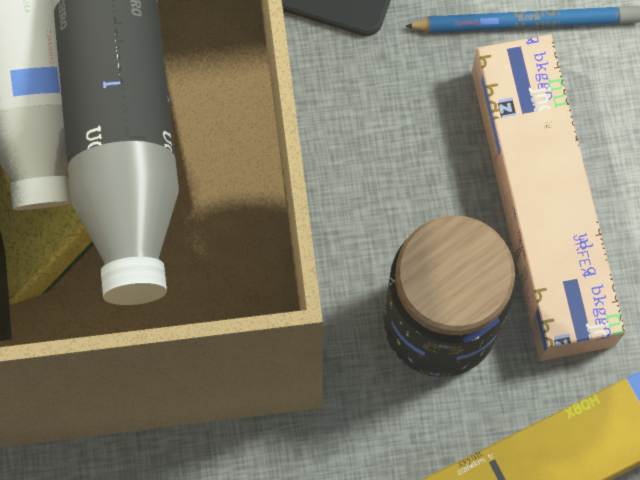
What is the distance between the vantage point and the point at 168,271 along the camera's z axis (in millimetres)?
1012

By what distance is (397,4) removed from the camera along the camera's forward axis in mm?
1059

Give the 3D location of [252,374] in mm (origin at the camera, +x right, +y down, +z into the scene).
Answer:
(-34, 67, 876)

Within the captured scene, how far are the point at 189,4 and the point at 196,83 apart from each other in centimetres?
5.1

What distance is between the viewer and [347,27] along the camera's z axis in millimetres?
1048

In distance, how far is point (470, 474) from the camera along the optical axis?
945mm

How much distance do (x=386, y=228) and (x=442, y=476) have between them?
0.16 metres

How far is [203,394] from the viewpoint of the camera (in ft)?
2.99

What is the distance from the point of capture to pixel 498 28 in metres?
1.05

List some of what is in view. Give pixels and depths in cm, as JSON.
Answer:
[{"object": "bottle", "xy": [31, 106], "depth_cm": 87.3}, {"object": "jar", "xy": [448, 295], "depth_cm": 89.0}]

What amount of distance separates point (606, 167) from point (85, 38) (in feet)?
1.13

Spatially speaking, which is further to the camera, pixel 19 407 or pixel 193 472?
pixel 193 472

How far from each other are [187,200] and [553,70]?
0.23 metres

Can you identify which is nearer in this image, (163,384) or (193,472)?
(163,384)

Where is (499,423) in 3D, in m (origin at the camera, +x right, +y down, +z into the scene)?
(0.102, 0.104, 0.991)

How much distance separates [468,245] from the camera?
2.942 feet

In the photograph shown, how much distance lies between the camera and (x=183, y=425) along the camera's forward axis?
99.0 centimetres

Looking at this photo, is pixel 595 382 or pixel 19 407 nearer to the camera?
pixel 19 407
